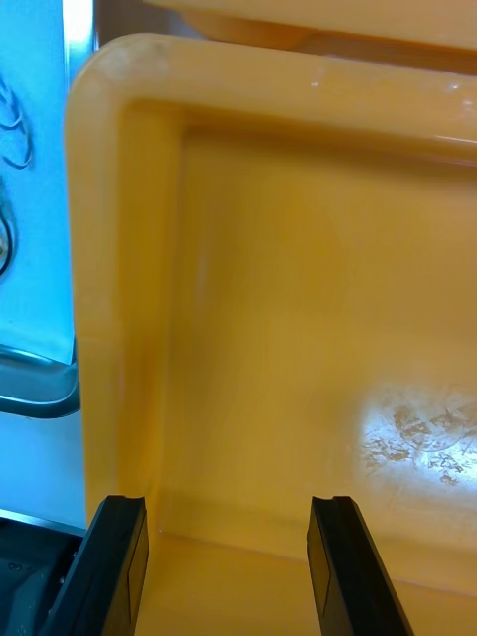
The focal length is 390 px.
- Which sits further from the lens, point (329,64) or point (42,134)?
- point (42,134)
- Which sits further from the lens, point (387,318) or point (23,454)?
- point (23,454)
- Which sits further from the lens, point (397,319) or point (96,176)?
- point (397,319)
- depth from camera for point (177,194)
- 18 cm
